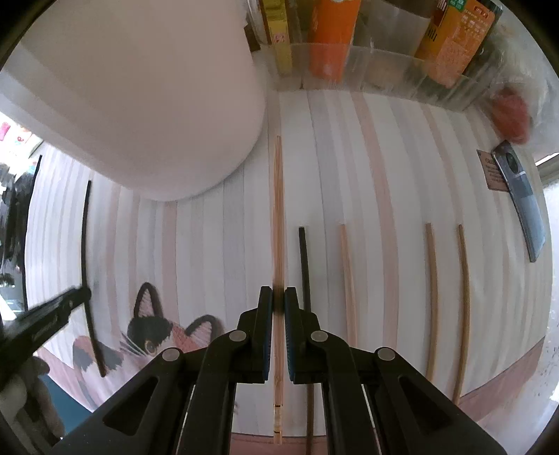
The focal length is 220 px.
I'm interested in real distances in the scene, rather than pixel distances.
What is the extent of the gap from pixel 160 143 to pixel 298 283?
5.31 inches

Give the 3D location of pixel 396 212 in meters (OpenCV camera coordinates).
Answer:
(0.096, -0.013, 0.159)

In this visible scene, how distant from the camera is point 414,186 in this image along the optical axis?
161mm

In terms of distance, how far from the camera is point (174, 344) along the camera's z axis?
162 millimetres

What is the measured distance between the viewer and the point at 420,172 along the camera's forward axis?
0.532 ft

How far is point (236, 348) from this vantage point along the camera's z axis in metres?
0.064

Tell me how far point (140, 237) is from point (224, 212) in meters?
0.092

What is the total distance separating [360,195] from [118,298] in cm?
25.6

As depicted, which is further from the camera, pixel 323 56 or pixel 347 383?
pixel 323 56

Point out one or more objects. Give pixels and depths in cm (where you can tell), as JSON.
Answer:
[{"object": "light bamboo chopstick", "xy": [278, 210], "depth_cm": 13.3}, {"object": "phone", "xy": [521, 203]}, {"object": "clear organizer", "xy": [377, 69]}, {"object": "large white round container", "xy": [146, 97]}]

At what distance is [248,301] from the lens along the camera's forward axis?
0.160 m

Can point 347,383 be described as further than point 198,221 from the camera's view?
No

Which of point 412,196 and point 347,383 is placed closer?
point 347,383

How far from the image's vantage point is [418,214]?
15.7cm

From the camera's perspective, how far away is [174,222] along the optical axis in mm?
177

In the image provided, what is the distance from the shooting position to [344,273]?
0.156m

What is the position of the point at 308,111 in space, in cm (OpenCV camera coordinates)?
(2.6, -10.9, 18.1)

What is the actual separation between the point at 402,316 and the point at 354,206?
99mm
